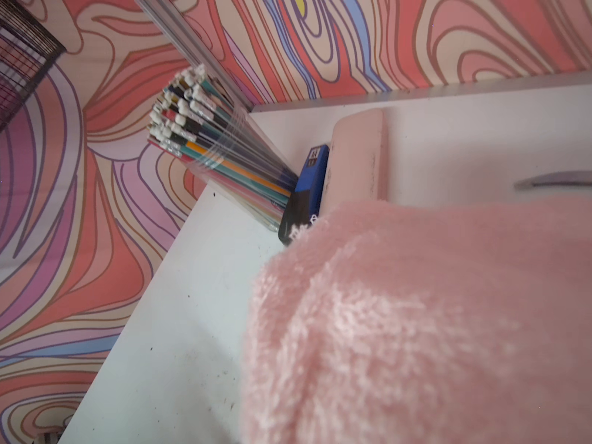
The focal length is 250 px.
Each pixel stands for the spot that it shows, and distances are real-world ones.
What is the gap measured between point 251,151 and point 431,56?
25.0 centimetres

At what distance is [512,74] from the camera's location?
269 mm

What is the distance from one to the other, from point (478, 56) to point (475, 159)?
12.3 cm

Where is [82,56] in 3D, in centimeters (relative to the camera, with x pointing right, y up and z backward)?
(-34.1, 24.8, -40.9)

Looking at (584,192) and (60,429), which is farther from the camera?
(60,429)

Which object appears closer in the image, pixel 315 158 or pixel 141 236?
pixel 315 158

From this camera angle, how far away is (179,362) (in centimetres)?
35.2

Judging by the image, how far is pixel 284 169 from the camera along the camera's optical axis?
306 mm

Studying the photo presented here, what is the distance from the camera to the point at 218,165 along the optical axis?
250 millimetres

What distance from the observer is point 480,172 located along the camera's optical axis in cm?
23.5

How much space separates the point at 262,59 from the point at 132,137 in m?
0.28

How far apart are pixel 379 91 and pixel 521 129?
8.00 inches

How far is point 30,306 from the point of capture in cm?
43.3

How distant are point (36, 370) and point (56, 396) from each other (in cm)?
6.8

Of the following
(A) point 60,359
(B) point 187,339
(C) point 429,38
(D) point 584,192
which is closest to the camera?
(D) point 584,192

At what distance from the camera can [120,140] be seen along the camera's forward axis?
1.529 feet

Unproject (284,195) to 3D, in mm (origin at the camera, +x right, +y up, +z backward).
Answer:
(-14, 31, -307)

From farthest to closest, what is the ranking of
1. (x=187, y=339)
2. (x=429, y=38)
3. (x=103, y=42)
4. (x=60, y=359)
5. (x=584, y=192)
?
(x=60, y=359)
(x=103, y=42)
(x=187, y=339)
(x=429, y=38)
(x=584, y=192)

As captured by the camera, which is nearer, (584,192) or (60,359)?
(584,192)

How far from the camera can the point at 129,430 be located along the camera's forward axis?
351 mm

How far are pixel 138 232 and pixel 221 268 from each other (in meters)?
0.25

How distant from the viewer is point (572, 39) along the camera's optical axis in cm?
22.4

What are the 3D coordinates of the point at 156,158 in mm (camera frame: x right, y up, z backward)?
(-282, 121, -515)
